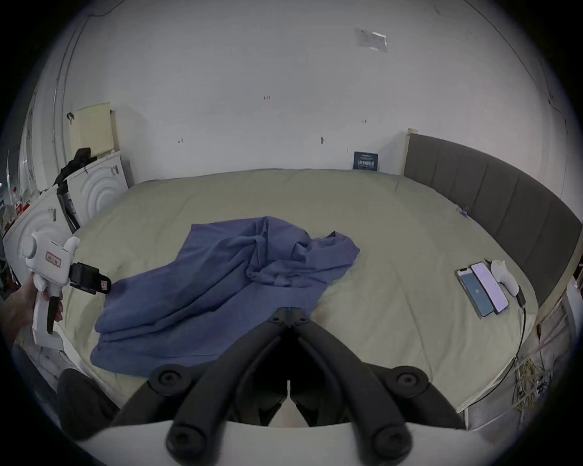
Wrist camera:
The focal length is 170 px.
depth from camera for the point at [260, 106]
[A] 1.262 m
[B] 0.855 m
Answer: [B]
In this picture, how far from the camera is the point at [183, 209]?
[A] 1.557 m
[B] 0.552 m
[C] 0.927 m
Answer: [B]
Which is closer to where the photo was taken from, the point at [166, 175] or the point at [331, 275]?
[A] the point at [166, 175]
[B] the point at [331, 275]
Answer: [B]
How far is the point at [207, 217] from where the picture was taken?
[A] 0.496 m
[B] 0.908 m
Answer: [A]
